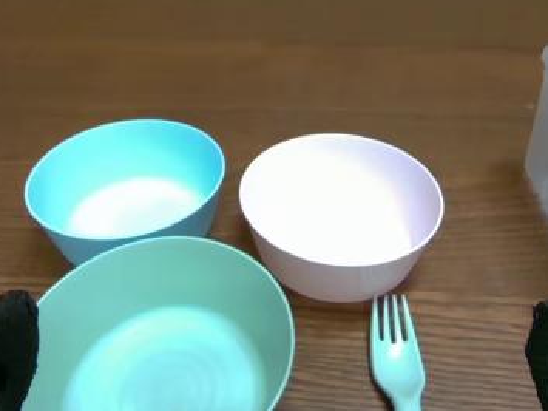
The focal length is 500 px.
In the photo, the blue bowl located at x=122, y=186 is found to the left of the gripper.
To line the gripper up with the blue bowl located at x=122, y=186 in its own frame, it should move 11.8 centimetres left and 11.6 centimetres down.
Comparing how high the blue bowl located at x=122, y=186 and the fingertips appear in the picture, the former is higher.
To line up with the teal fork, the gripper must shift right.
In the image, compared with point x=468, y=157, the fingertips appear lower.
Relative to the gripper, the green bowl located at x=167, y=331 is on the left.
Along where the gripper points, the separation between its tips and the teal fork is 10.2 centimetres.
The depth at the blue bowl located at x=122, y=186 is 36.0 centimetres.
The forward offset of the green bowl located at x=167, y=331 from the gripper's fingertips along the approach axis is 12.1 centimetres.
